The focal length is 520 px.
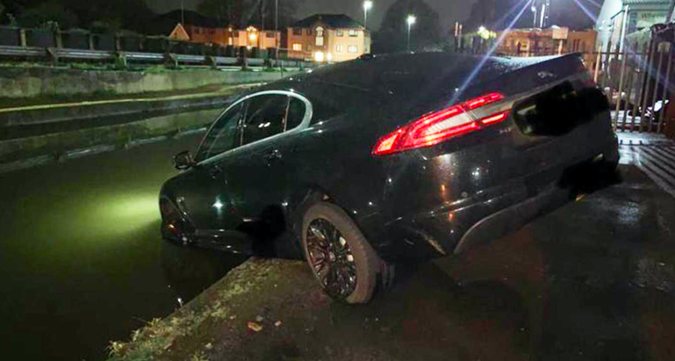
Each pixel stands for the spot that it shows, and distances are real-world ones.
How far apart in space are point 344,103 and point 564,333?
1.98 metres

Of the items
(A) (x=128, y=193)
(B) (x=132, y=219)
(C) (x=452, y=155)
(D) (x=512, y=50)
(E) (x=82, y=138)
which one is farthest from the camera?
(D) (x=512, y=50)

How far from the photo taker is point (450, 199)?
3057 millimetres

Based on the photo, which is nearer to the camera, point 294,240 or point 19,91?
point 294,240

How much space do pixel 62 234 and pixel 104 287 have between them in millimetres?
1618

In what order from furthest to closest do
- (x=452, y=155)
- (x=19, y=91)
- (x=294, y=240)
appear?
(x=19, y=91)
(x=294, y=240)
(x=452, y=155)

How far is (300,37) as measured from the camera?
3147 inches

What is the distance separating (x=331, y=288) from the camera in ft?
11.9

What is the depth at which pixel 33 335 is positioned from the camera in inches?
146

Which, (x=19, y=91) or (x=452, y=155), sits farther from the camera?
(x=19, y=91)

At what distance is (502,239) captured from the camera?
14.9ft

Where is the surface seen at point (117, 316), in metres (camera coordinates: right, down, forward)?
(-1.68, 1.03, 4.00)

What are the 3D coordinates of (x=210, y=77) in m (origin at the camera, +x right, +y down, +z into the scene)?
(-6.04, -4.90, 24.84)

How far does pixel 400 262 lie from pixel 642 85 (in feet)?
30.3

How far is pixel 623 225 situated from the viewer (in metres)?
4.72

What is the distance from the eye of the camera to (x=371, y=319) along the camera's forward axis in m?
3.34

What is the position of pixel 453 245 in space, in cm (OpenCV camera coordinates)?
(69, 38, 312)

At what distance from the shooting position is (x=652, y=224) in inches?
186

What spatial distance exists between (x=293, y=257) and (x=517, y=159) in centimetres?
192

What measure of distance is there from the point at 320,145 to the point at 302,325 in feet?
3.82

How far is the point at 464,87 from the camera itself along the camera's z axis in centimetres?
320

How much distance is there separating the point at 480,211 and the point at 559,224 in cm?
212

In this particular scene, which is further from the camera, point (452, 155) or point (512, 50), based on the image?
point (512, 50)
